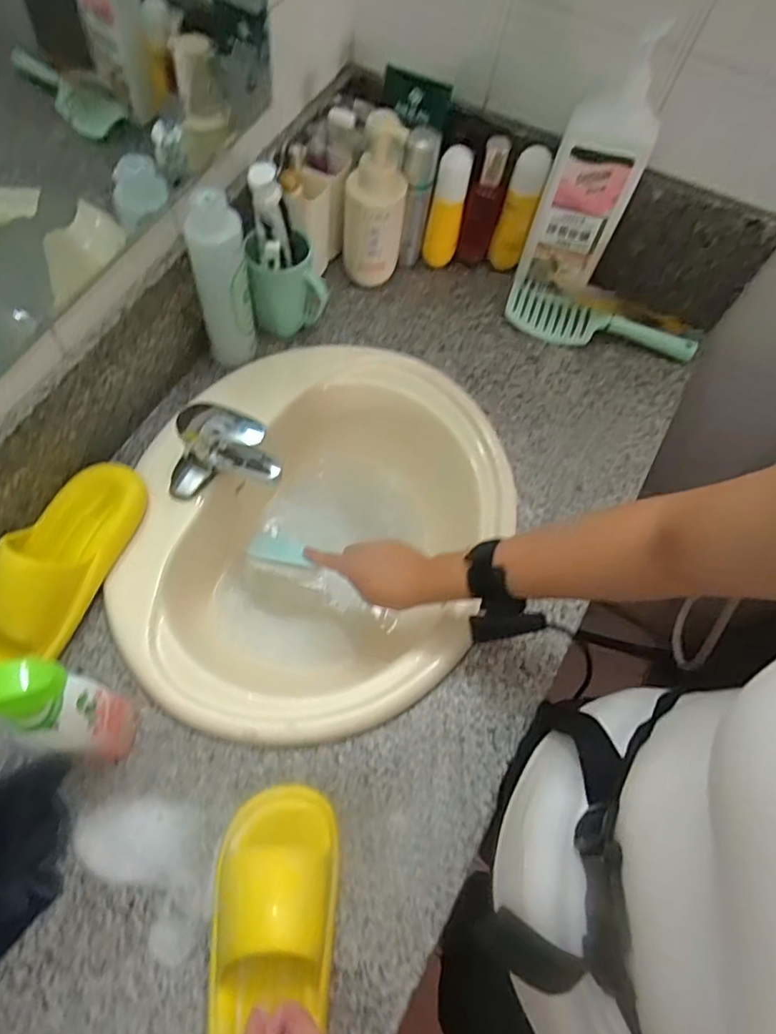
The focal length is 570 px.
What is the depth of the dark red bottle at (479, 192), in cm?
76.5
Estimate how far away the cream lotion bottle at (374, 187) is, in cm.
73.5
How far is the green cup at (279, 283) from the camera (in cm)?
74.3
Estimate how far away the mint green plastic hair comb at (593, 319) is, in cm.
78.2
